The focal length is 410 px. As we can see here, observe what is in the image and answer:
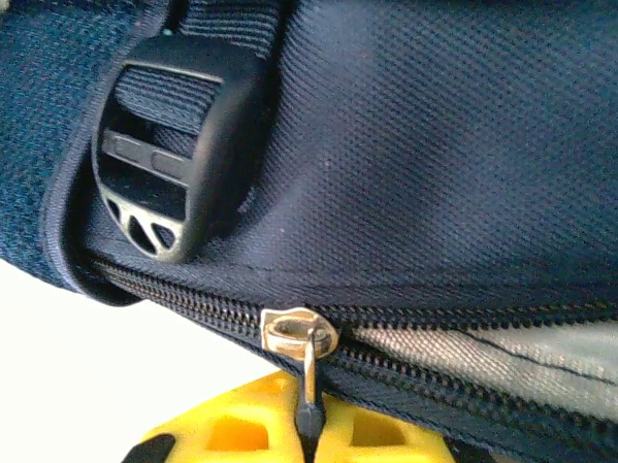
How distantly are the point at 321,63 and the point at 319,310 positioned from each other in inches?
1.59

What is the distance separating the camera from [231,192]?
71 mm

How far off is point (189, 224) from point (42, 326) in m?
0.122

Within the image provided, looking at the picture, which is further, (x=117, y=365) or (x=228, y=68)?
(x=117, y=365)

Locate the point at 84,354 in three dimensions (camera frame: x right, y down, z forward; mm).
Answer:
(-78, 43, 140)

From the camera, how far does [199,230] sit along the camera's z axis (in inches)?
2.82

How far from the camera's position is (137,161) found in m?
0.075

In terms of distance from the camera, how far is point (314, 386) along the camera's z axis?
0.067 metres

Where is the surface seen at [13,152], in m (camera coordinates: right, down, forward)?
(-0.075, -0.020, 0.102)

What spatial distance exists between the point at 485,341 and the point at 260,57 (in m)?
0.059

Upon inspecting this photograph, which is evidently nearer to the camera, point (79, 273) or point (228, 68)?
point (228, 68)

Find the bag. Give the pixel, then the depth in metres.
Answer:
(444, 140), 0.059 metres

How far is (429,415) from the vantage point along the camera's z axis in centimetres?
6.2

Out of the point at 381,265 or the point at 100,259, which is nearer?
the point at 381,265

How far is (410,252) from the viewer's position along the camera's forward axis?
6.2 centimetres

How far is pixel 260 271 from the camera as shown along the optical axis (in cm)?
7.2

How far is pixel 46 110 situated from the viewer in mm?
101

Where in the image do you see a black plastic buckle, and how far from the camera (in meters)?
(170, 151), 0.072 meters

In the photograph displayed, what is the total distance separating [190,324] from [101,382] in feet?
0.113
